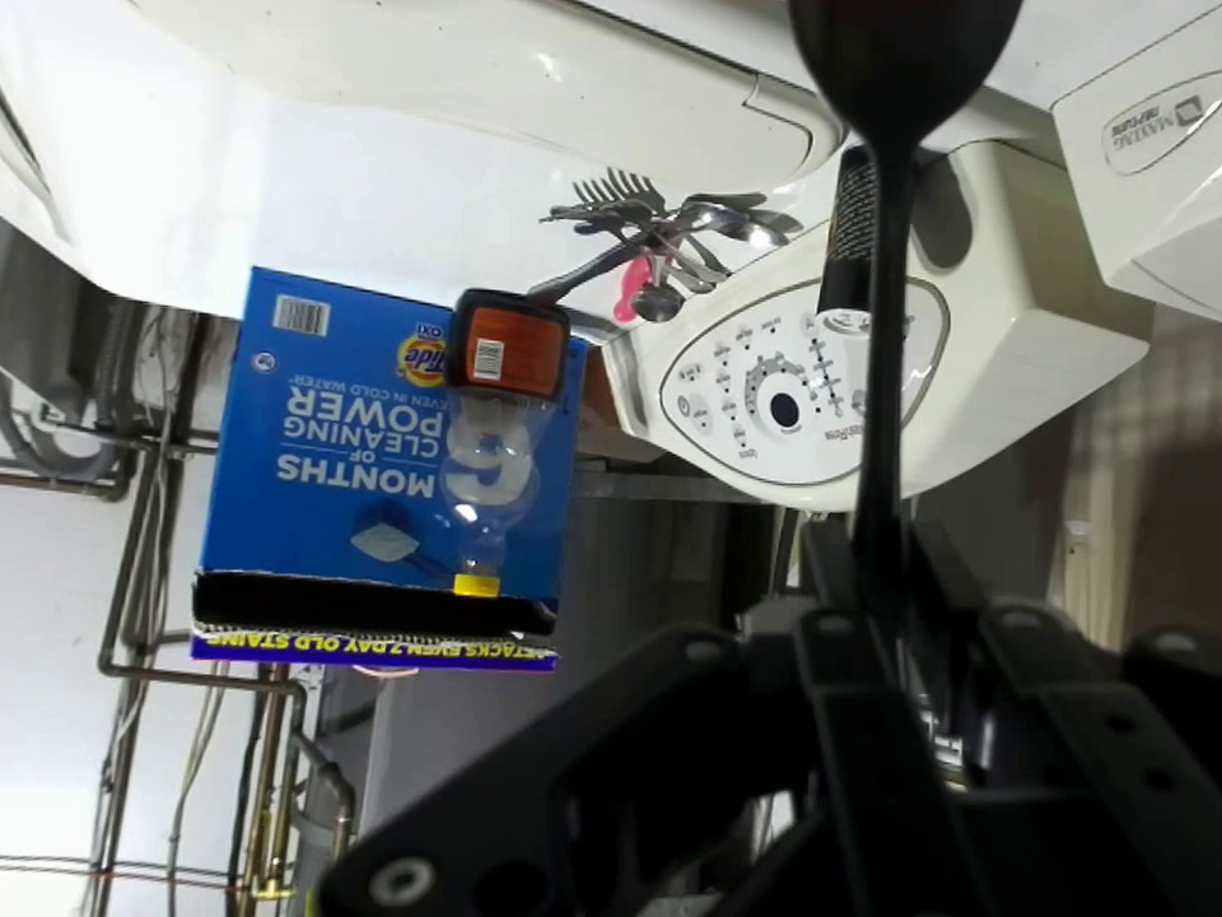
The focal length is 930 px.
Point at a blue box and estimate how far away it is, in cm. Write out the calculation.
Pixel: (336, 536)
Opposite edges: (371, 665), (406, 301)
Size in pixels = √((406 − 371)² + (665 − 301)²) = 366 px
Real size ≈ 31.1 cm
Distance = focal length × real size / size in pixels = 930 × 31.1 / 366 = 79.0 cm
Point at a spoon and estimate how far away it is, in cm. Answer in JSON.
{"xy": [896, 55], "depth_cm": 16.1}
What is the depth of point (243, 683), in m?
1.960
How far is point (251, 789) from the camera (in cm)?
198.0
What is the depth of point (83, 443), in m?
2.029
